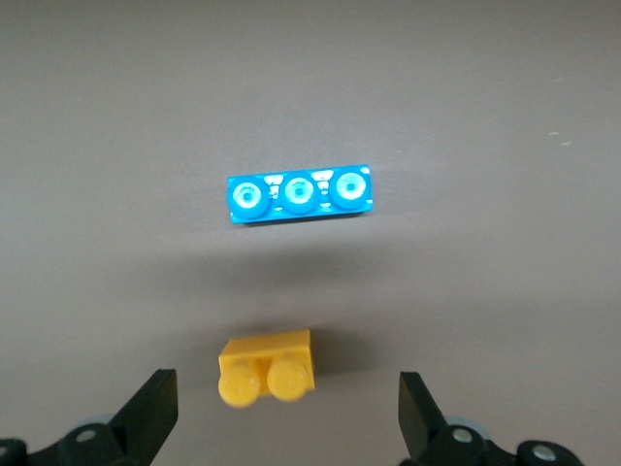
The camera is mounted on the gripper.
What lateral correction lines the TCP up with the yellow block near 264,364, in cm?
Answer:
Lining my fingers up with the yellow block near 264,364 takes a sideways move of 2.3 centimeters to the left.
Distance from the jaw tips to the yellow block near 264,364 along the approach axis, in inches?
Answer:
Along the tool axis, the yellow block near 264,364 sits beyond the tool tip by 3.4 inches.
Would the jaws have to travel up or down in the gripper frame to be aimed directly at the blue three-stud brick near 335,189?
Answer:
For pointing at the blue three-stud brick near 335,189, the required vertical shift in the end effector's frame is up.
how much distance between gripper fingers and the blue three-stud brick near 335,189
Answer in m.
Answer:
The blue three-stud brick near 335,189 sits 0.120 meters from the gripper's fingertips.
